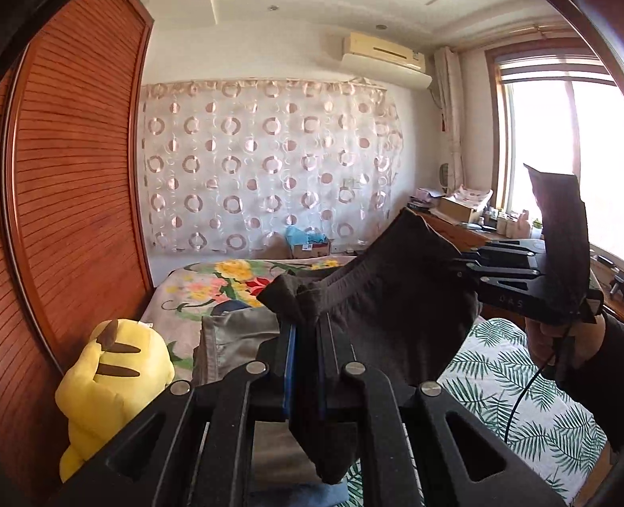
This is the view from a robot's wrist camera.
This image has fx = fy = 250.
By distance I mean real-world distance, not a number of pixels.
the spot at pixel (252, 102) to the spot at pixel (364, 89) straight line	0.93 m.
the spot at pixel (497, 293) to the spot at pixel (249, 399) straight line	0.17 m.
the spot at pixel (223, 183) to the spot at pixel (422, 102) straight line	1.92 m.
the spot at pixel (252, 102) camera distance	1.57 m.
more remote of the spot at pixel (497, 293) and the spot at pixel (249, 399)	The spot at pixel (497, 293).
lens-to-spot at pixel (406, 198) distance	2.11 m.
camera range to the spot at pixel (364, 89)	1.70 m.
